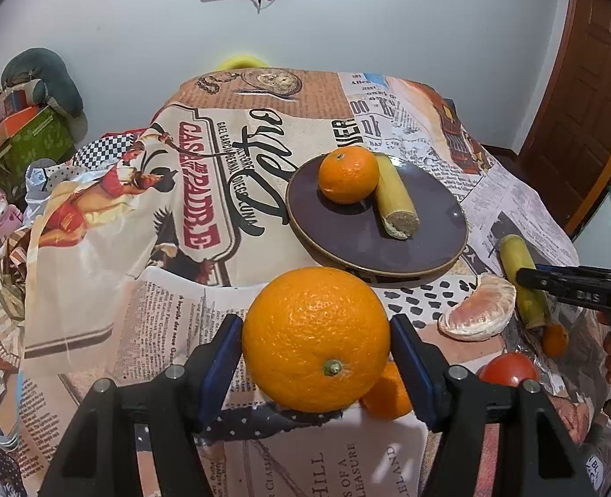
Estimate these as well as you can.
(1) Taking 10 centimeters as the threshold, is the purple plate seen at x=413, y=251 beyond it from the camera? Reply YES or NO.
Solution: YES.
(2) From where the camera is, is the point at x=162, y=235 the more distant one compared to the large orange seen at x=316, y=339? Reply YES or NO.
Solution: YES.
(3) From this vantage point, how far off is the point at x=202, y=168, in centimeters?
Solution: The point at x=202, y=168 sits about 32.6 centimeters away.
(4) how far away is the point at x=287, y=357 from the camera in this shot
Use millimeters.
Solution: It's about 93 millimeters away.
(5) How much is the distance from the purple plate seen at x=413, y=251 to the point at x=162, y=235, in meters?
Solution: The distance is about 0.235 meters.
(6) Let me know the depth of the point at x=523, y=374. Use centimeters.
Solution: I'd say 12.3 centimeters.
